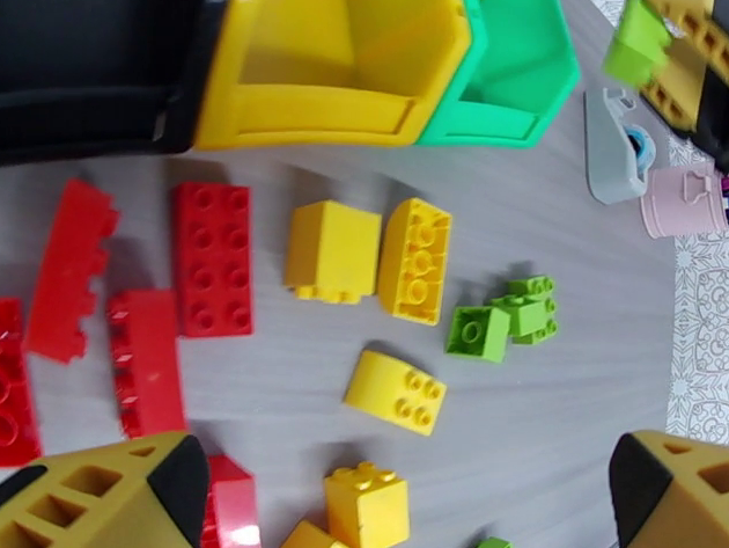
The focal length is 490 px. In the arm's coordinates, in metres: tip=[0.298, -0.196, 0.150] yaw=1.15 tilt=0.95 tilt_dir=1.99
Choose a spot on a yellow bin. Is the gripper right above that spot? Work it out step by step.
Yellow bin: pixel (344, 42)
Where the gripper would land: (178, 389)
Gap right in the image ≈ 0.075 m
Gap up in the image ≈ 0.189 m
Image right, in the arm's axes = (cos(yaw), sin(yaw)) = (cos(1.15), sin(1.15)) = (0.408, 0.913)
Image up, in the arm's axes = (-sin(yaw), cos(yaw)) = (-0.913, 0.408)
Move = gap right × image right + gap up × image up = 0.075 × (0.408, 0.913) + 0.189 × (-0.913, 0.408) = (-0.142, 0.146) m
Target = tip + move = (0.298, -0.196) + (-0.142, 0.146) = (0.156, -0.050) m
Distance to move = √((-0.142)² + 0.146²) = 0.204 m
Lined up (within 0.02 m)? 0.204 ≥ 0.02, so no
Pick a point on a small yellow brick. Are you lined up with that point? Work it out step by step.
Small yellow brick: pixel (367, 497)
Where the gripper would land: (178, 389)
Gap right in the image ≈ 0.082 m
Gap up in the image ≈ -0.056 m
Image right, in the arm's axes = (cos(yaw), sin(yaw)) = (cos(1.15), sin(1.15)) = (0.408, 0.913)
Image up, in the arm's axes = (-sin(yaw), cos(yaw)) = (-0.913, 0.408)
Move = gap right × image right + gap up × image up = 0.082 × (0.408, 0.913) + (-0.056) × (-0.913, 0.408) = (0.085, 0.052) m
Target = tip + move = (0.298, -0.196) + (0.085, 0.052) = (0.383, -0.144) m
Distance to move = √(0.085² + 0.052²) = 0.100 m
Lined up (within 0.02 m)? 0.100 ≥ 0.02, so no
